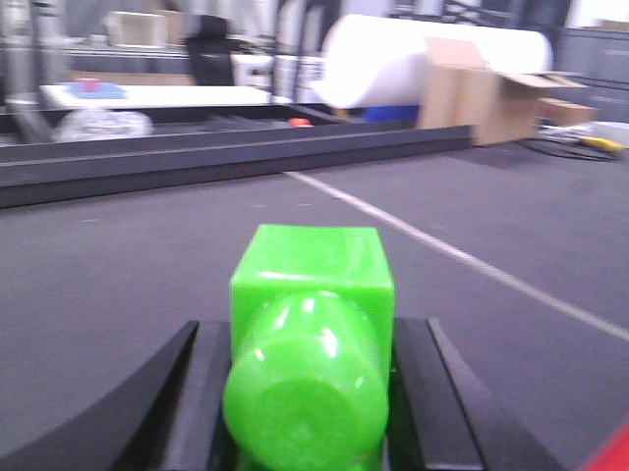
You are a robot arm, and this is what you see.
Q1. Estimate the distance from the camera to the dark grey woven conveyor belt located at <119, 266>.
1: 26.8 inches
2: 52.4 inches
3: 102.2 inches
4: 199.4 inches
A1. 1

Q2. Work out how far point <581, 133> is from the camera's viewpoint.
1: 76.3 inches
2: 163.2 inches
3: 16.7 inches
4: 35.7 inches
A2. 1

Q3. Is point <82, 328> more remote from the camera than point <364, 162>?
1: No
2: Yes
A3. 1

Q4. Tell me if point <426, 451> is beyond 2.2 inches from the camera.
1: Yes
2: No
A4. 1

